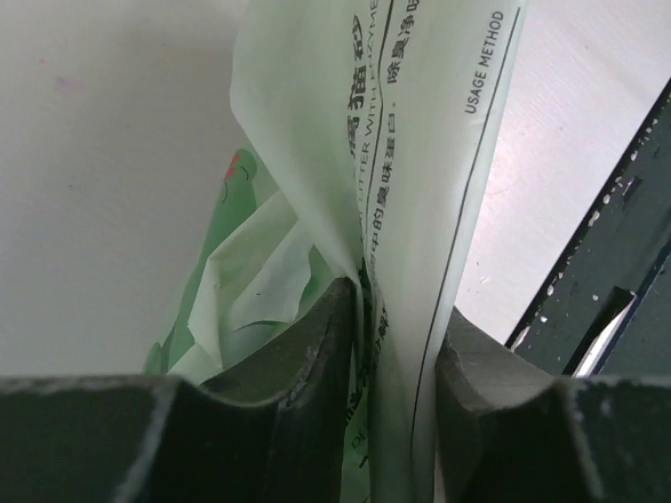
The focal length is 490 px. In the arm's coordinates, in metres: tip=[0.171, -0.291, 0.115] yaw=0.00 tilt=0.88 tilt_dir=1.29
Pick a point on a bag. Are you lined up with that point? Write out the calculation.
Bag: pixel (378, 34)
Where the gripper would land if lowered vertically: (321, 255)
Gap right in the picture ≈ -0.010 m (as if seen from straight overhead; perspective puts the point's pixel right of the landing spot)
Gap up in the picture ≈ 0.065 m
Picture right, in the arm's axes = (cos(yaw), sin(yaw)) = (cos(0.00), sin(0.00)) = (1.000, 0.000)
Picture up, in the arm's axes = (-sin(yaw), cos(yaw)) = (0.000, 1.000)
Move = gap right × picture right + gap up × picture up = -0.010 × (1.000, 0.000) + 0.065 × (0.000, 1.000) = (-0.010, 0.065) m
Target = tip + move = (0.171, -0.291) + (-0.010, 0.065) = (0.161, -0.226) m
Length of the move = √((-0.010)² + 0.065²) = 0.066 m
Lined up (within 0.02 m)? 0.066 ≥ 0.02, so no
